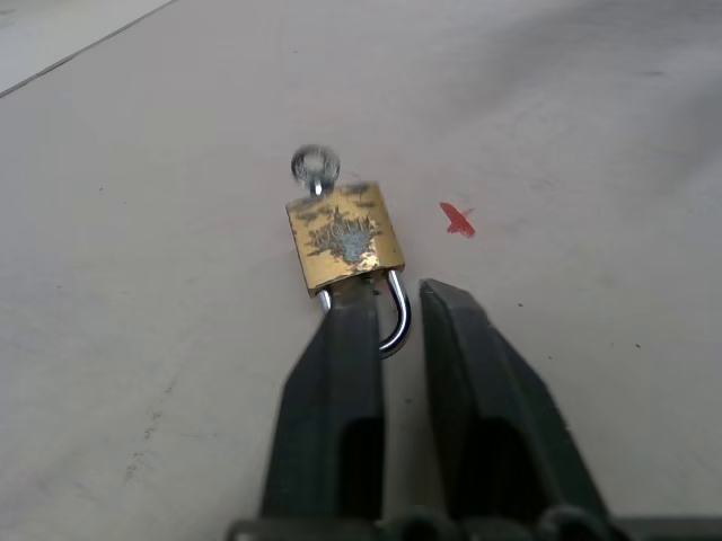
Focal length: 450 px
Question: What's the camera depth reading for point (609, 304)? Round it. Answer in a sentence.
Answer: From the lens, point (609, 304) is about 12 cm away.

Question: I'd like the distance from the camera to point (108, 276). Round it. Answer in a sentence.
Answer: Judging by eye, point (108, 276) is 13 cm from the camera.

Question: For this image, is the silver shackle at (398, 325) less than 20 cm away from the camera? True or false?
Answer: true

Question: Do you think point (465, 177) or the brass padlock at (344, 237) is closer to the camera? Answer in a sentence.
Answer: Between point (465, 177) and the brass padlock at (344, 237), the one that comes first in depth is the brass padlock at (344, 237).

